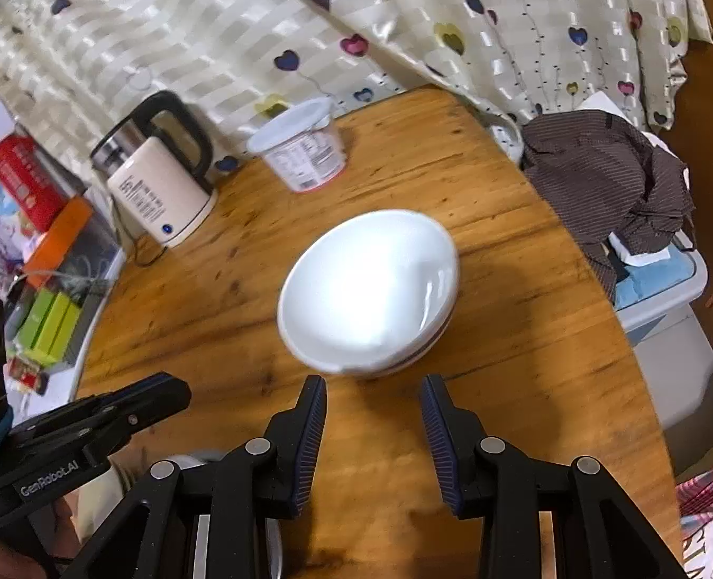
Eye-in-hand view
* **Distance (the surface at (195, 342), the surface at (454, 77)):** 61.2 centimeters
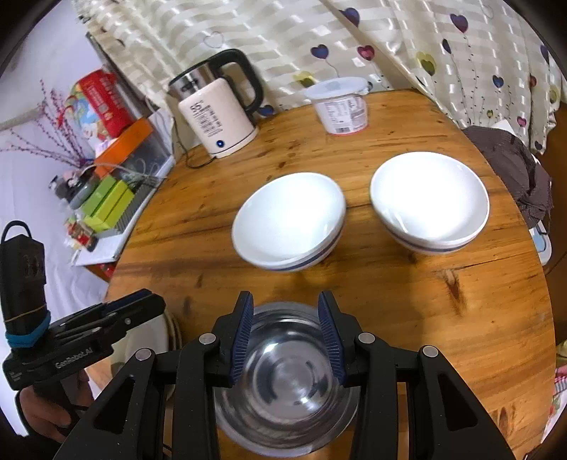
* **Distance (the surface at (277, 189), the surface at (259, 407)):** 22.2 centimeters
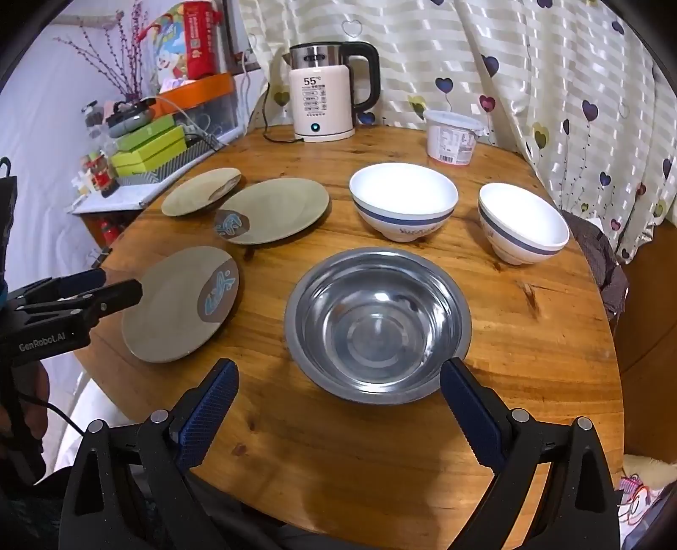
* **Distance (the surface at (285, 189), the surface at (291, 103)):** 30.8 centimeters
